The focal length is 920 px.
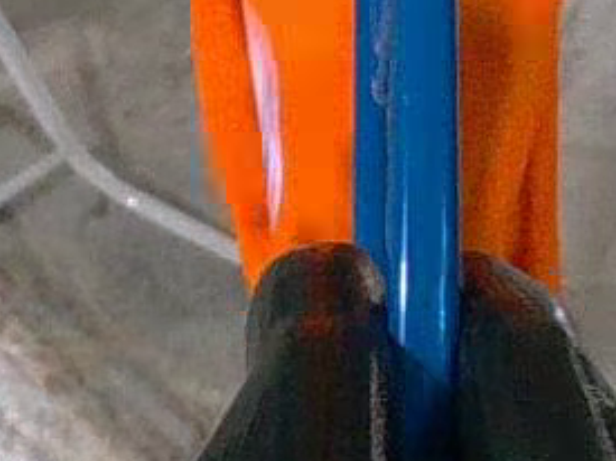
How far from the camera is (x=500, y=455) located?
64mm

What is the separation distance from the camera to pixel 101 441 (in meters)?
0.848

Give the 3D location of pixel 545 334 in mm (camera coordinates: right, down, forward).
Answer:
(20, 9, 76)

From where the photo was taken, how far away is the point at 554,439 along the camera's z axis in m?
0.063

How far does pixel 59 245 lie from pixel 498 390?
965 mm

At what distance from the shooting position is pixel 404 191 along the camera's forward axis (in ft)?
0.272

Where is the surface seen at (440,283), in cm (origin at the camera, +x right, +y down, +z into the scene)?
(1.2, 0.5, 7.9)

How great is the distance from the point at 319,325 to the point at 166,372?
0.834 metres

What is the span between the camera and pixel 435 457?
0.241 feet

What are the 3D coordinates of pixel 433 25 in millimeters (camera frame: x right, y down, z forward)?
(12, -20, 89)

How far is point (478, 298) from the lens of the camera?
82mm

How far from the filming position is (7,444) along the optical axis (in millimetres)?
853

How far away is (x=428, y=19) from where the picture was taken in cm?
8.9

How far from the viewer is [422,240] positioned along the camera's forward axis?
81 mm
